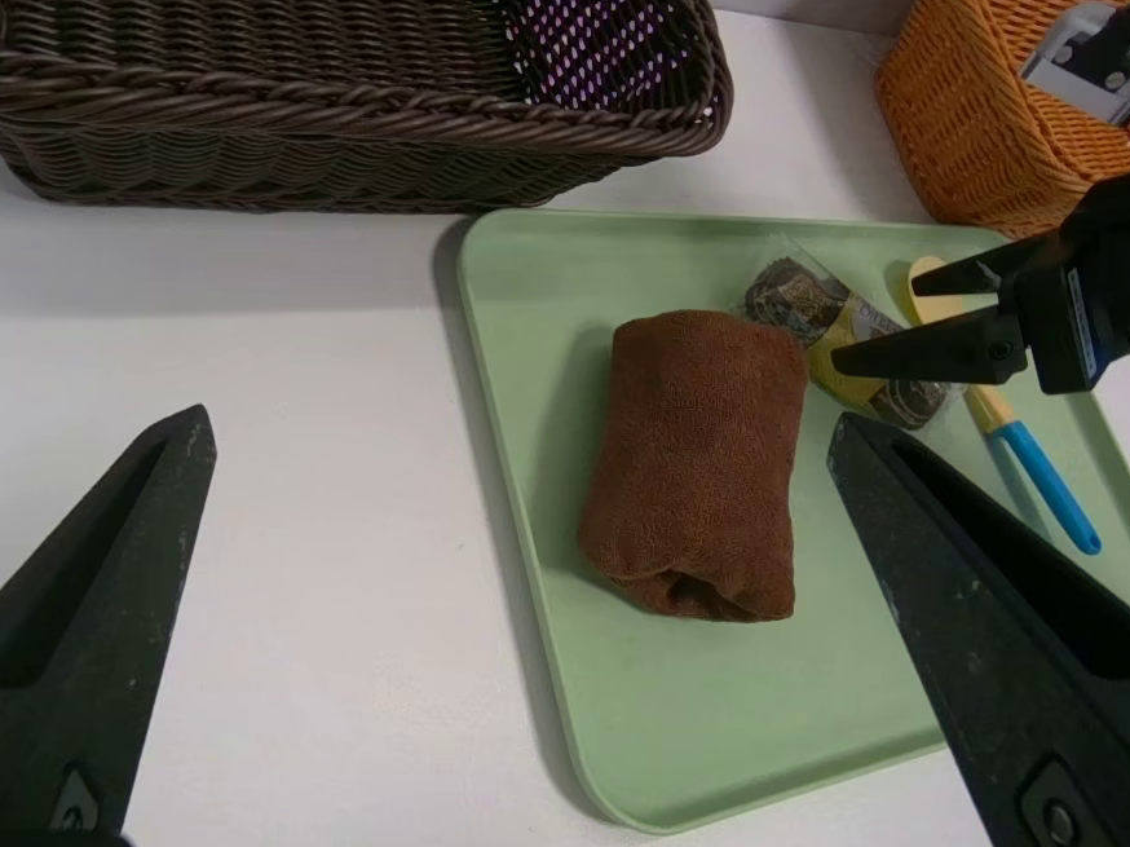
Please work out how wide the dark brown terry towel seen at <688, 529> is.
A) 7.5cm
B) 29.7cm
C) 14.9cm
A
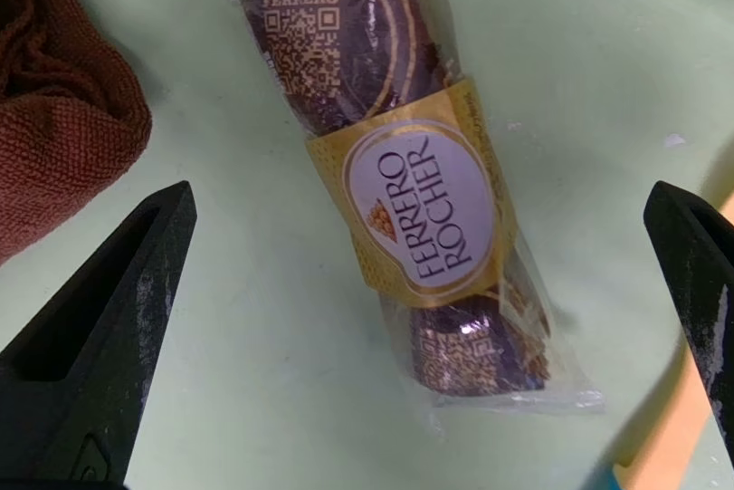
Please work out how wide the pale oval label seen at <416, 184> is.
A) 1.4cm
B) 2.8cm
B
